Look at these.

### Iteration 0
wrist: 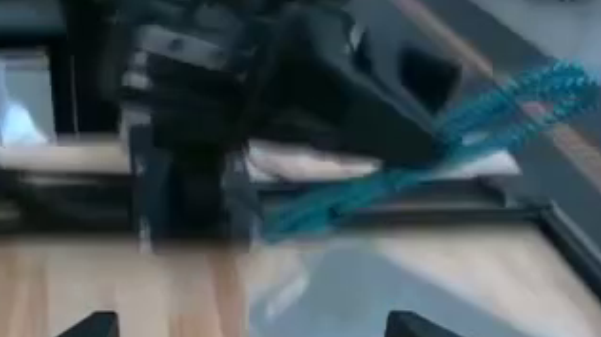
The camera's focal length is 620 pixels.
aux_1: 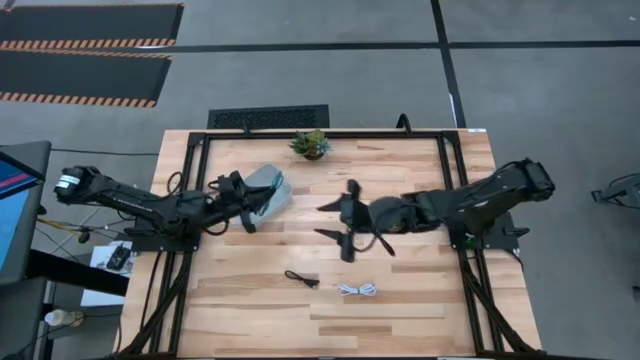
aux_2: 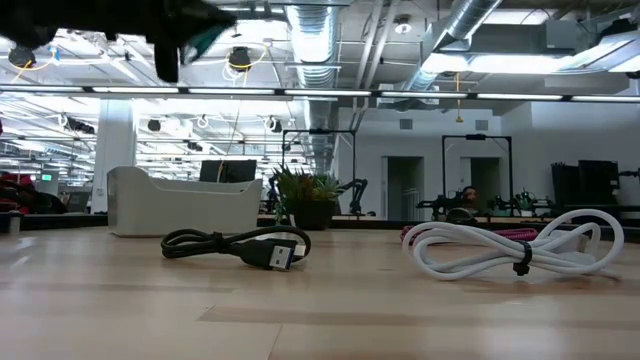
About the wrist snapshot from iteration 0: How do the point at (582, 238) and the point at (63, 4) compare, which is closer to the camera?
The point at (582, 238).

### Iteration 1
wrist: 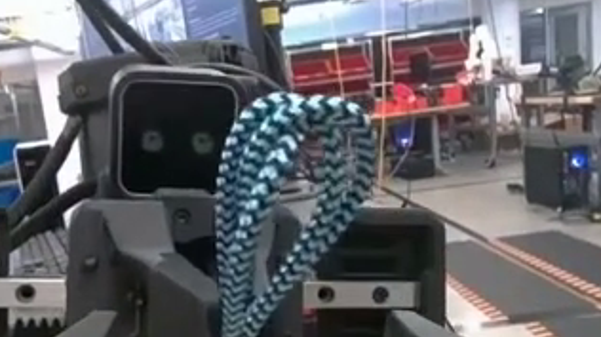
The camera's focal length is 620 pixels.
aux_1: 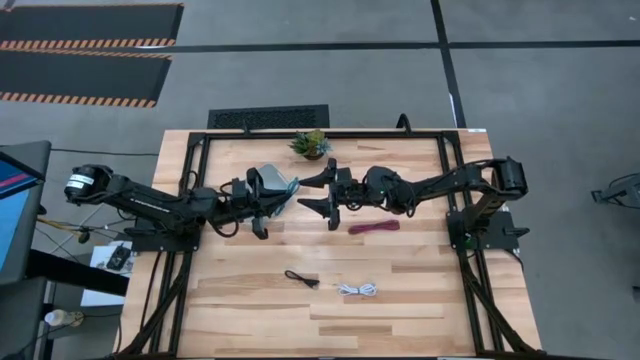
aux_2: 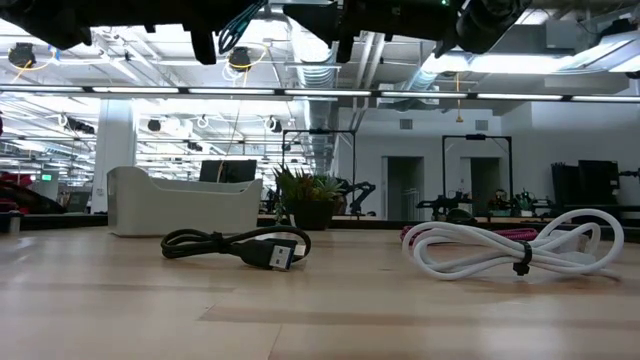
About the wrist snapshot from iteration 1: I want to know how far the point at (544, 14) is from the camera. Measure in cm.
Approx. 496.7 centimeters.
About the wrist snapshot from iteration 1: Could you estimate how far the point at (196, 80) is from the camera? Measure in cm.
Approx. 22.2 centimeters.
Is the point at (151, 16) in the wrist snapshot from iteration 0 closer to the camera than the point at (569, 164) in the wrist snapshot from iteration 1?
Yes.
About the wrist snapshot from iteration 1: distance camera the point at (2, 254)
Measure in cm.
Approx. 19.2 centimeters.
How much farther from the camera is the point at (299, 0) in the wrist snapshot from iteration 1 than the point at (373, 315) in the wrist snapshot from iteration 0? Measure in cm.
427.2 centimeters.
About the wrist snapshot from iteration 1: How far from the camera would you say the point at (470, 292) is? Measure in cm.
Approx. 324.8 centimeters.
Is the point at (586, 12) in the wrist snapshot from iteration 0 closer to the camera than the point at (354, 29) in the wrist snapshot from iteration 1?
Yes.
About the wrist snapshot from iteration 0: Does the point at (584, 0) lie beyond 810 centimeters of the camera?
No.
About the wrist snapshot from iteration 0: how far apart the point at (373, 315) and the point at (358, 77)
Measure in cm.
Approx. 32.1 centimeters.
